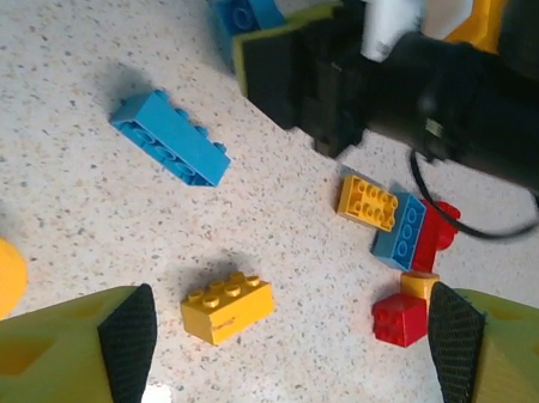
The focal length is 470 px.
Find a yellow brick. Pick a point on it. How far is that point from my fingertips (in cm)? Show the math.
Where the fingertips would meet: pixel (292, 310), depth ≈ 9.3 cm
Yellow brick: pixel (220, 310), depth ≈ 26.9 cm
Ahead = object depth − fingertip depth = 26.9 − 9.3 = 17.6 cm
Right of the fingertips ≈ -3.9 cm
Down from the fingertips ≈ 6.5 cm
Distance = √(ahead² + right² + down²) = √(17.6² + (-3.9)² + 6.5²) = 19.2 cm
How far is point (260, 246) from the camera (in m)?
0.33
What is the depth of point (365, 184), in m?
0.38
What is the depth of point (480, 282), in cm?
56.1
